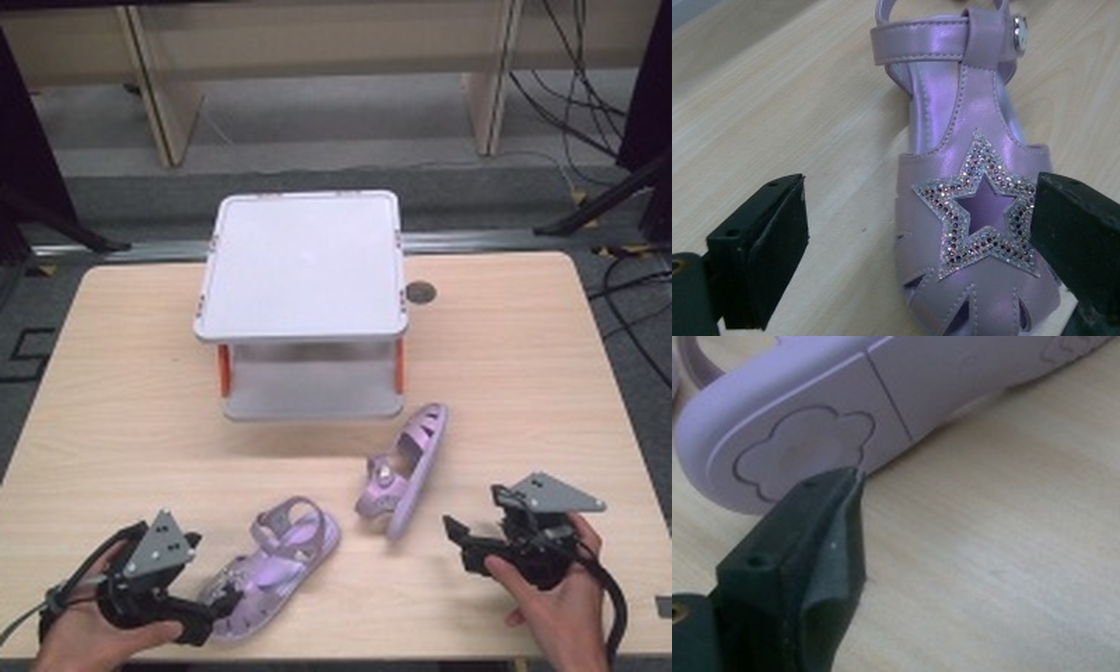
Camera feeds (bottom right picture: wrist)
I want to know how far the surface at 837,590 is from the camera. Measure in millimetres.
80 mm

The surface at 1043,532 is it farther from camera than the surface at 781,622? (Y/N)
Y

dist the surface at 704,562 to the surface at 781,622, in millimetres?
110 mm

